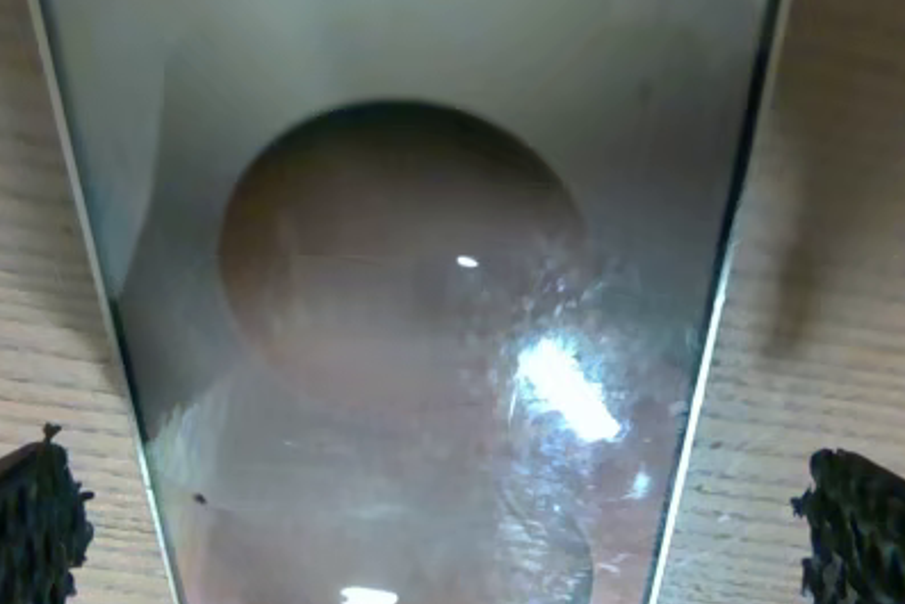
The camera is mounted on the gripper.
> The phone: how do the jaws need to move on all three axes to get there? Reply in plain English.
0.005 m to the left, 0.057 m up and 0.007 m forward, relative to the hand.
